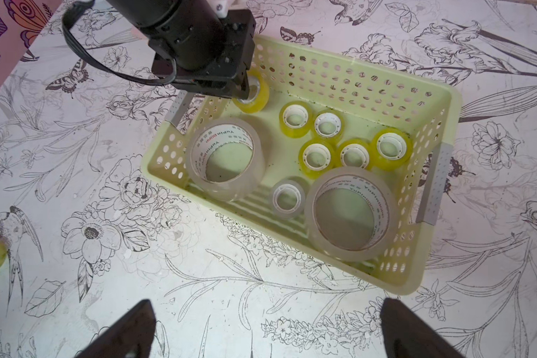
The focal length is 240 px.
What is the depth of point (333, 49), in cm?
38.3
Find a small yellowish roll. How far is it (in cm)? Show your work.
Pixel: (390, 144)
Edge pixels: (373, 157), (409, 138)
Size in pixels = √((409 - 373)² + (157 - 138)²) = 41 px
Physical size ≈ 5.1 cm
Depth = focal length × physical size / size in pixels = 240 × 5.1 / 41 = 29.9 cm
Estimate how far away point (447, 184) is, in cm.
29.9
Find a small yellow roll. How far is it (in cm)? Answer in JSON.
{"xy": [259, 99], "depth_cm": 31.4}
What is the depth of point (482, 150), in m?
0.31
